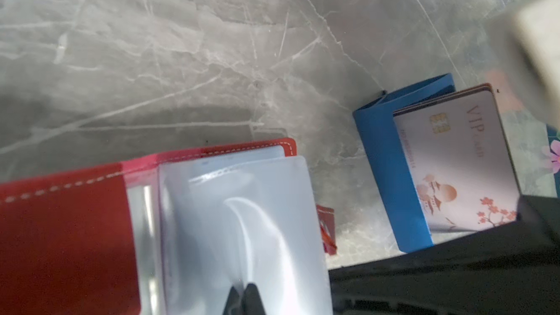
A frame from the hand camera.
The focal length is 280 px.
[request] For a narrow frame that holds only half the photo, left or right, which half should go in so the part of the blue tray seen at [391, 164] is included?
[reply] right
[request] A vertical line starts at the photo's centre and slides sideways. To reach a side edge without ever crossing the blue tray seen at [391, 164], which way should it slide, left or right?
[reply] left
